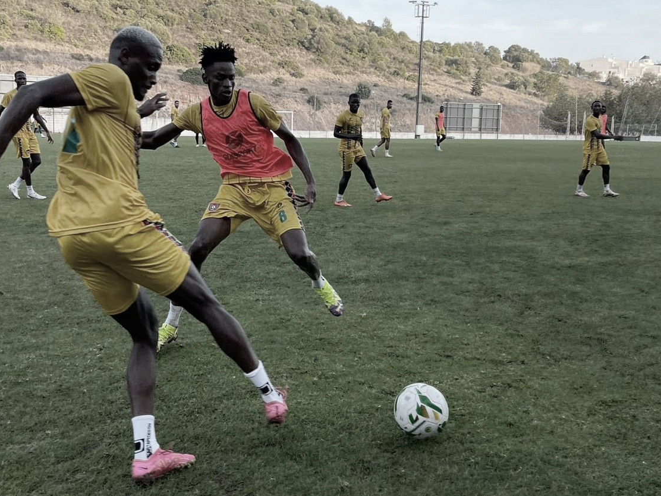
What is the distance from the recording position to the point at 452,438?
3.34m

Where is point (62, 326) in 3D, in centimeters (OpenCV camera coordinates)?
(-222, 65, 502)

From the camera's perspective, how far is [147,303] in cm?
326

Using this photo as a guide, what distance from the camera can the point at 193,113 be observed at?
513cm

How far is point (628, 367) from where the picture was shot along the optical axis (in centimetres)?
429

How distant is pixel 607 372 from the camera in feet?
13.8

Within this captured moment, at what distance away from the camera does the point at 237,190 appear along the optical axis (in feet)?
16.8

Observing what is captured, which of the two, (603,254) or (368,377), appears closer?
(368,377)

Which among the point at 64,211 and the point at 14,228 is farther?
the point at 14,228

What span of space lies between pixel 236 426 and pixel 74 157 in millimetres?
1685

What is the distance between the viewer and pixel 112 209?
2799mm

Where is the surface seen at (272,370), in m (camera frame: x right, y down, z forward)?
(-0.40, 0.84, 4.19)

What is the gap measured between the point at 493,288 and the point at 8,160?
57.5ft

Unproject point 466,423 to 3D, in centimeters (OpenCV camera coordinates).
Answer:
(78, 100, 349)

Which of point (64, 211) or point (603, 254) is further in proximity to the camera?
point (603, 254)

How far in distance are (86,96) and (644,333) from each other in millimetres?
4467

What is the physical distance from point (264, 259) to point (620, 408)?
4.65m

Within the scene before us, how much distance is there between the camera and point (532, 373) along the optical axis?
4.19 metres

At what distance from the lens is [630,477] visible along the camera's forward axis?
2.95 meters

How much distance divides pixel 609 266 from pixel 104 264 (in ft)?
20.0

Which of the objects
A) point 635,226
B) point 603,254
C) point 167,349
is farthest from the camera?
point 635,226

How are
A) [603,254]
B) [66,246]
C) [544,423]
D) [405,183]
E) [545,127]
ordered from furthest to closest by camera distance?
1. [545,127]
2. [405,183]
3. [603,254]
4. [544,423]
5. [66,246]

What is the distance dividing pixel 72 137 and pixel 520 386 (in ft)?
9.96
